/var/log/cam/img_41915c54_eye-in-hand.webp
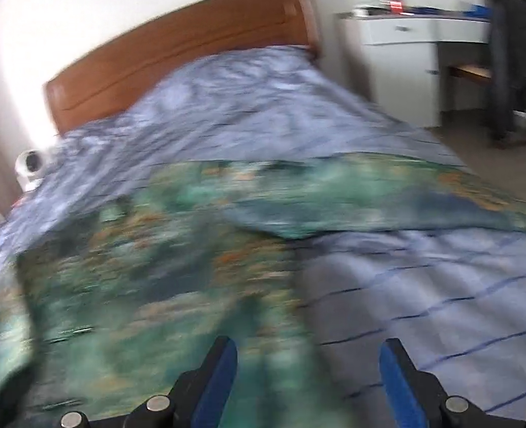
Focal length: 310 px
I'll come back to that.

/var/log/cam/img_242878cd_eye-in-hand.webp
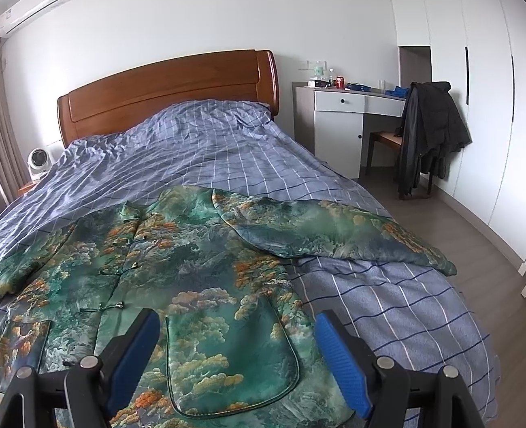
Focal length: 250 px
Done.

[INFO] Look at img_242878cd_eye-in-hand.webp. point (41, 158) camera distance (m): 1.533
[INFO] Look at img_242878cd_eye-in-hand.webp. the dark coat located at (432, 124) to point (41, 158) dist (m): 3.143
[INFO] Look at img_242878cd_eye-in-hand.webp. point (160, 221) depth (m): 0.500
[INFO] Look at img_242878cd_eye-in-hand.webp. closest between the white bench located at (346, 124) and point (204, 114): point (204, 114)
